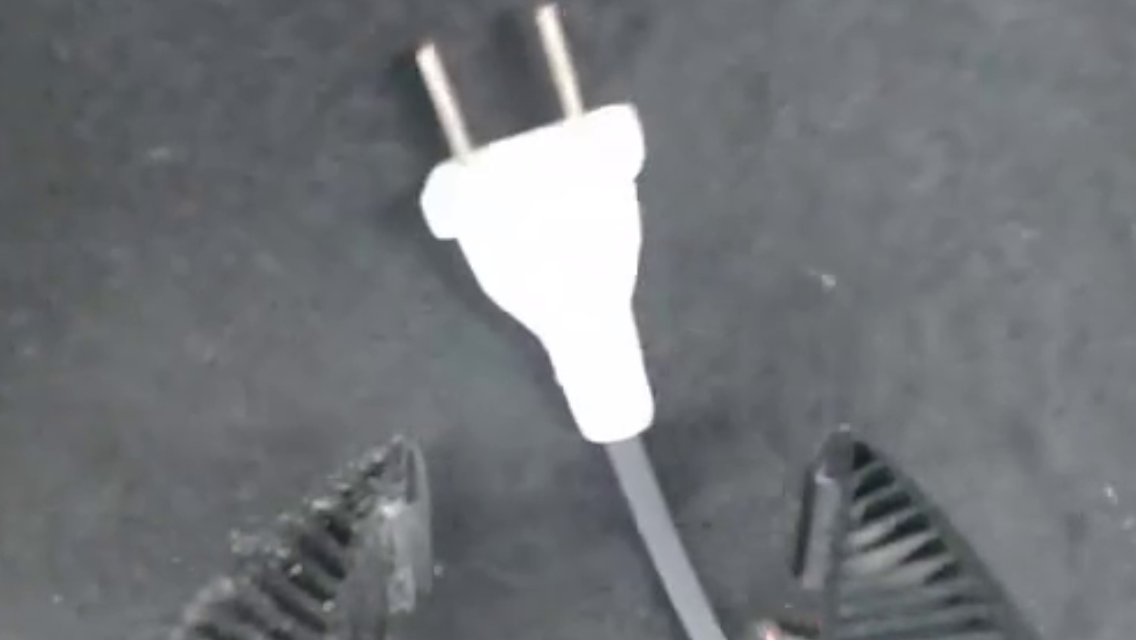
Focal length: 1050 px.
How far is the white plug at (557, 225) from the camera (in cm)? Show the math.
Physical size ≈ 2.3 cm
Edge pixels: (433, 230), (639, 223)
Size in pixels = √((639 - 433)² + (230 - 223)²) = 206 px
Distance from the camera = focal length · physical size / size in pixels = 1050 · 2.3 / 206 = 11.7 cm
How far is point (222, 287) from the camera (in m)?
0.127
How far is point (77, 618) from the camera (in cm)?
14.9
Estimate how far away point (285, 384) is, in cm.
13.4
